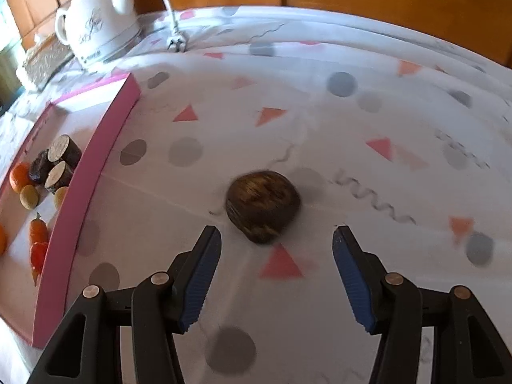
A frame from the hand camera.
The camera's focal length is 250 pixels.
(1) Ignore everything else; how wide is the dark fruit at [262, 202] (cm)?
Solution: 4.4 cm
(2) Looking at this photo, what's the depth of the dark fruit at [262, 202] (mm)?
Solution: 143 mm
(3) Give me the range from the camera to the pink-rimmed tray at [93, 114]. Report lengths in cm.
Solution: 24.8 cm
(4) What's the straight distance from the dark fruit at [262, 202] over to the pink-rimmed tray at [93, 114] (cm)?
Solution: 26.5 cm
